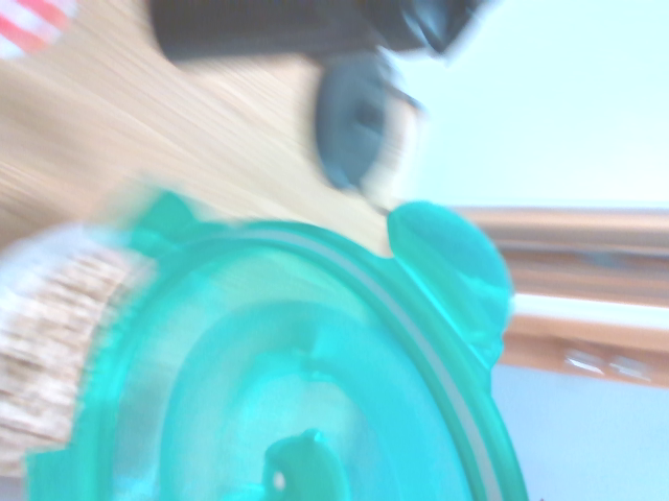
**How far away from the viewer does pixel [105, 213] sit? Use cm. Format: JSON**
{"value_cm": 42.5}

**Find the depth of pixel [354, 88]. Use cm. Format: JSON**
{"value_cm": 60.2}

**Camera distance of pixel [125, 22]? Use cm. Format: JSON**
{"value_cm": 41.5}

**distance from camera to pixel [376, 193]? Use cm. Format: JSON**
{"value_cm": 68.5}

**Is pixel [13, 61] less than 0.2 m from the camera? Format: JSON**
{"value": false}

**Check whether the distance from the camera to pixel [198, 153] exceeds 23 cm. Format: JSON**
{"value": true}

